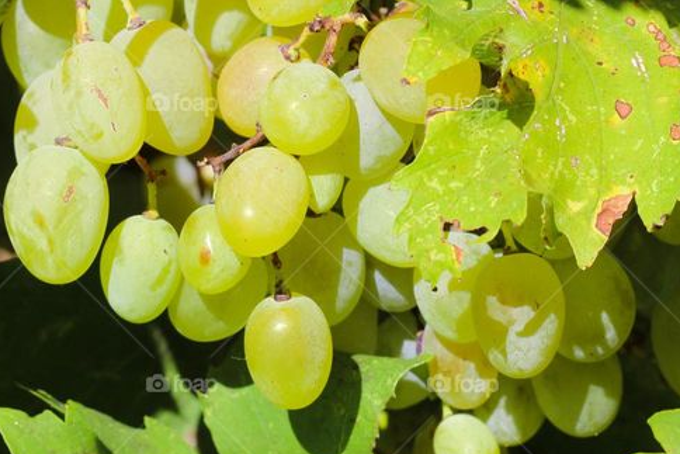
Depth of the yellow-green grape at x=55, y=212 from the viewer, in cm? A rough figure will do.
Answer:
32 cm
